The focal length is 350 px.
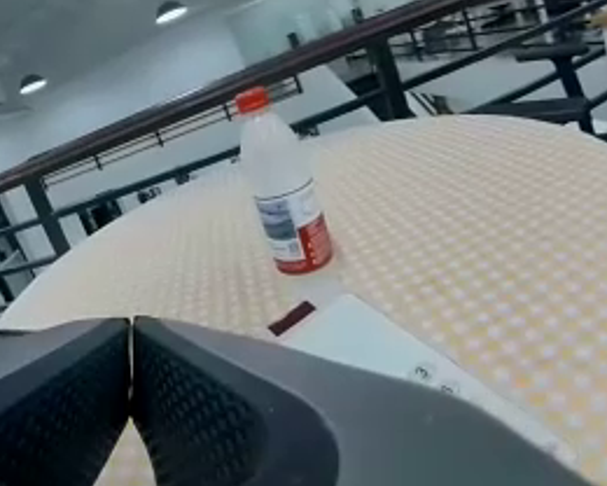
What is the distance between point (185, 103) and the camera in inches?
40.91

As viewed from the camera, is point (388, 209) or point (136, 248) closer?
point (388, 209)

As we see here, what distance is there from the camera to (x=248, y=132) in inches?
13.01

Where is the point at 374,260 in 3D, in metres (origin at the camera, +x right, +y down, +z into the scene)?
(0.081, 0.020, 0.442)

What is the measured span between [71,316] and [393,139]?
0.704m

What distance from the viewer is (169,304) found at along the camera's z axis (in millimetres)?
456

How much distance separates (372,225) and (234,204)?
300 millimetres

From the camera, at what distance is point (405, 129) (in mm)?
802

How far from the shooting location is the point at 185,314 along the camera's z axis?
1.409 ft

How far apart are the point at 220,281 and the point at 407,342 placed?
0.919ft

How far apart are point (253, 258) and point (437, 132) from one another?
1.534 feet

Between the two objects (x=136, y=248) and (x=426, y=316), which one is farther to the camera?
(x=136, y=248)

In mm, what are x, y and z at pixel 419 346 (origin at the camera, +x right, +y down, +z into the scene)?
(78, 69, 258)

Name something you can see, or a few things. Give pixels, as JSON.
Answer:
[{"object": "dark railing", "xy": [395, 36]}]

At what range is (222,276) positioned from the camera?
1.601ft

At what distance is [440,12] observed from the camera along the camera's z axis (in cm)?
109.1

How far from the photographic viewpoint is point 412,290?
1.267 ft

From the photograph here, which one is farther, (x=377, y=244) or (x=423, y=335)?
(x=377, y=244)
